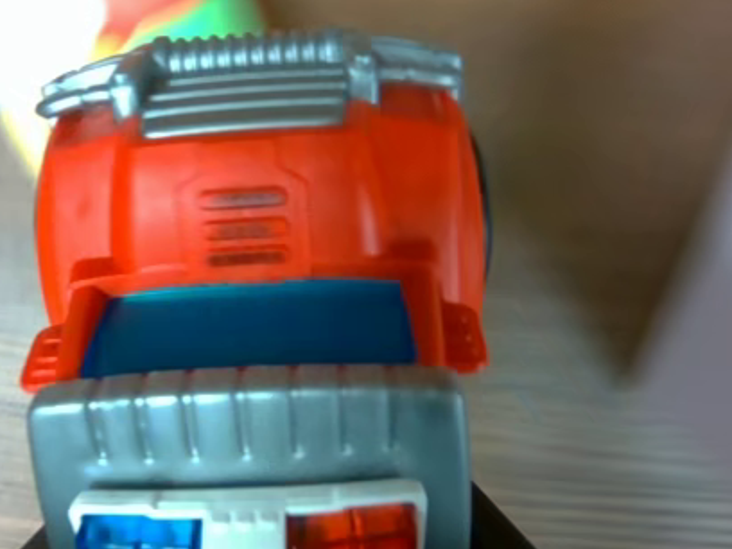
Point (85,243) appears at a camera distance of 65 mm.
The camera's distance to point (614,519) comes out to 263 mm.
The estimated depth of point (575,345) from the camera is 221 mm.
